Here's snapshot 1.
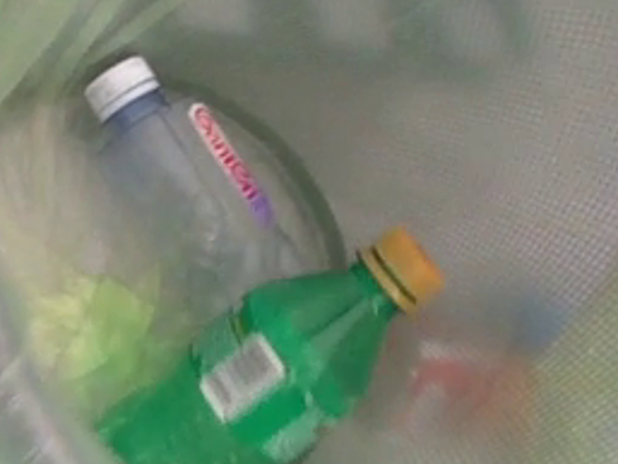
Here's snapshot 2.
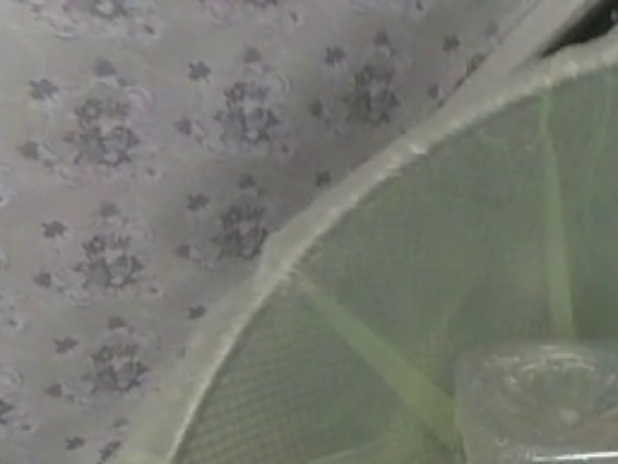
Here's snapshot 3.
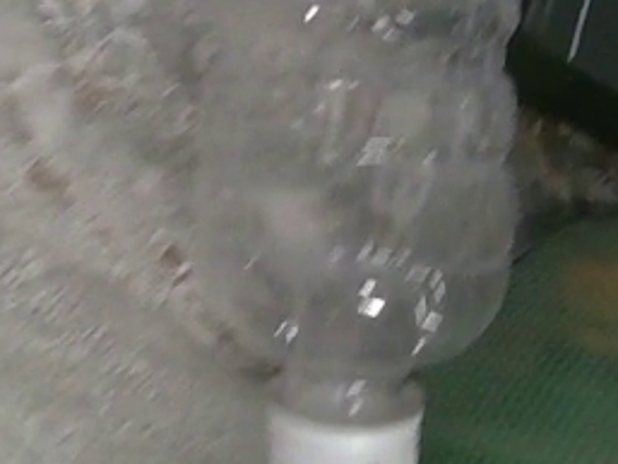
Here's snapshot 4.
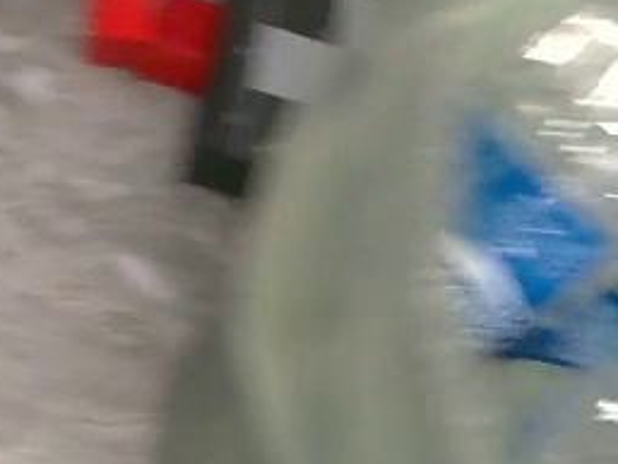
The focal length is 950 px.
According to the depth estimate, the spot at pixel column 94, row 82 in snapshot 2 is 47cm from the camera.
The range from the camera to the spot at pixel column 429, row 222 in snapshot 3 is 19cm.
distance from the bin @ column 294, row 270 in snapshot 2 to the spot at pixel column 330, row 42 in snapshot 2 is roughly 32cm
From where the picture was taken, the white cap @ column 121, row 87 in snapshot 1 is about 42cm away.
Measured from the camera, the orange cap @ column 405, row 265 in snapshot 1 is 38cm away.
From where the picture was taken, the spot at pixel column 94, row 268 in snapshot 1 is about 44cm away.
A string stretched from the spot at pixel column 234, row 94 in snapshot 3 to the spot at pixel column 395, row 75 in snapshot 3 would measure 4cm.
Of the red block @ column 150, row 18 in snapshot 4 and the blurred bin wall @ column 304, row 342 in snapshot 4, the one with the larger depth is the red block.
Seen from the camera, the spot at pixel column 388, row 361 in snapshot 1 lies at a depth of 42cm.
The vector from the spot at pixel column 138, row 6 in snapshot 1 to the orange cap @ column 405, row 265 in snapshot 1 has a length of 15cm.
